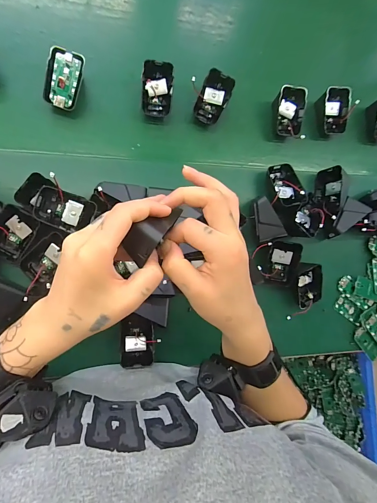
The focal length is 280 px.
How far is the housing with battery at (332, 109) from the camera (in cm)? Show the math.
Opposite edges: (329, 86), (329, 137)
True size ~ 8.3 cm
Apparent size = 137 - 86 = 51 px
Distance = focal length * true size / apparent size = 280 * 8.3 / 51 = 45.6 cm
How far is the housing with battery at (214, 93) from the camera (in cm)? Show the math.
Opposite edges: (224, 74), (200, 123)
True size ~ 8.2 cm
Apparent size = sqrt((224 - 200)**2 + (123 - 74)**2) = 55 px
Distance = focal length * true size / apparent size = 280 * 8.2 / 55 = 41.7 cm
